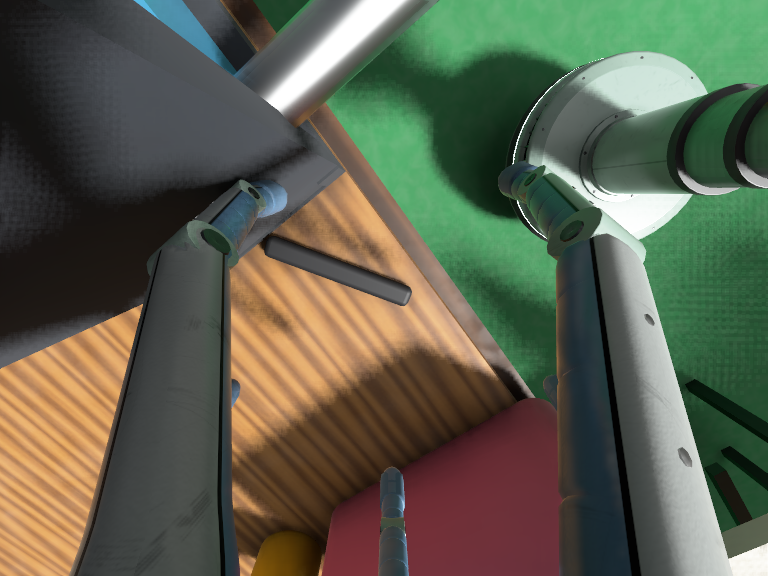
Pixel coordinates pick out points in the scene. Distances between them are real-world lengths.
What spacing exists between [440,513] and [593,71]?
875mm

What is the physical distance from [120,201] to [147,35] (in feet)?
0.128

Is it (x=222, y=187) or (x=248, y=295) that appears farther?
(x=248, y=295)

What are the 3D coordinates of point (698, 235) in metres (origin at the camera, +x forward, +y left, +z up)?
(1.020, -1.049, 0.175)

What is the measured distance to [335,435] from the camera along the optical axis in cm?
34.7

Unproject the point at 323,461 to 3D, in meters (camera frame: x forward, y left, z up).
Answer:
(0.358, 0.071, -0.203)

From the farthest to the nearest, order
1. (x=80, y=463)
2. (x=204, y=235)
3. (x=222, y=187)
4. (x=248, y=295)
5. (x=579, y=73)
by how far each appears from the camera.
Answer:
(x=579, y=73) > (x=80, y=463) > (x=248, y=295) > (x=222, y=187) > (x=204, y=235)

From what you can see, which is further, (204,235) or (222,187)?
(222,187)

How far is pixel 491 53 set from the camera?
2.866 ft

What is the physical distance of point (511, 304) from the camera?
1.099m

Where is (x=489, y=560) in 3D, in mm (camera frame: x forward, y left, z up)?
(227, -79, -203)

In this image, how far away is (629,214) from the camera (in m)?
0.746

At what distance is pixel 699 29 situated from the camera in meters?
0.852

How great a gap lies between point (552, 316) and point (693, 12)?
93.4 cm

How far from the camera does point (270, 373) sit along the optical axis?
1.063 feet

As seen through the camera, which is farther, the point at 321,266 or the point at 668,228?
the point at 668,228

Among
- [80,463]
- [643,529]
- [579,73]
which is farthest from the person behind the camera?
[579,73]

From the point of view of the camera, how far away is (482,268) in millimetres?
1061

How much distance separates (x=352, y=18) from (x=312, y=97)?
3.4 cm

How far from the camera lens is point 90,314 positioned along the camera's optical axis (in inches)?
5.32

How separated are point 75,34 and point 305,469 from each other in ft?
1.350

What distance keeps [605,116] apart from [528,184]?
2.642 feet

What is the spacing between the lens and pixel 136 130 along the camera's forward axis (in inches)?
2.28
